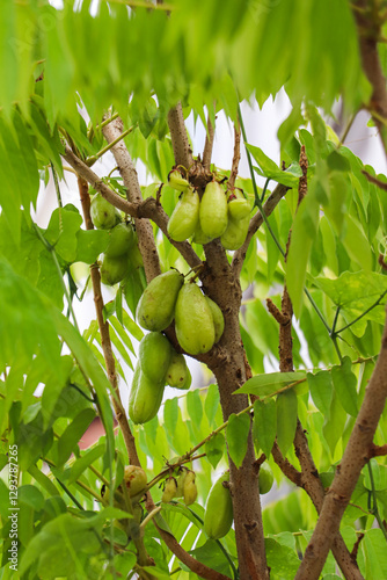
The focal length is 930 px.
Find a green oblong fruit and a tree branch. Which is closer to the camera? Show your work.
Green oblong fruit: pixel (194, 320), depth ≈ 85.2 cm
Tree branch: pixel (106, 333), depth ≈ 98.3 cm
Compare the depths: 85.2 < 98.3
Closer to the camera: green oblong fruit
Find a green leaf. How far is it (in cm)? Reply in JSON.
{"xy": [301, 249], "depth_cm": 62.2}
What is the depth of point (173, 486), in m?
0.940
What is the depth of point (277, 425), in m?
0.815
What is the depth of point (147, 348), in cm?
90.5
